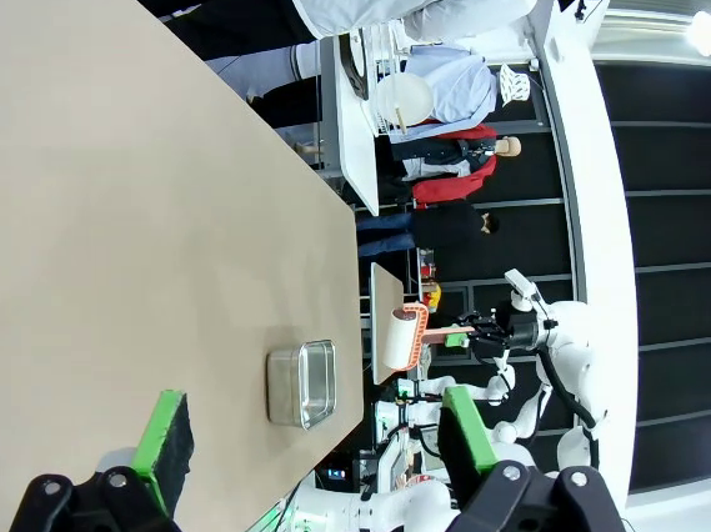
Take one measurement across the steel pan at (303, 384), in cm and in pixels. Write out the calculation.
Actual span ≈ 11.4 cm
Edge pixels: (300, 345), (300, 427)
Span in pixels = 427 - 345 = 82 px
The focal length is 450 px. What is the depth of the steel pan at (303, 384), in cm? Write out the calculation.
Depth = focal length · actual span / span in pixels = 450 · 11.4 / 82 = 62.6 cm
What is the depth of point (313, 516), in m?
1.010
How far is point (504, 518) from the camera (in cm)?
8.5
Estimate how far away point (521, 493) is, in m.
0.093
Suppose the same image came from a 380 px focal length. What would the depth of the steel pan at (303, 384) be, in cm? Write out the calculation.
Depth = focal length · actual span / span in pixels = 380 · 11.4 / 82 = 52.8 cm
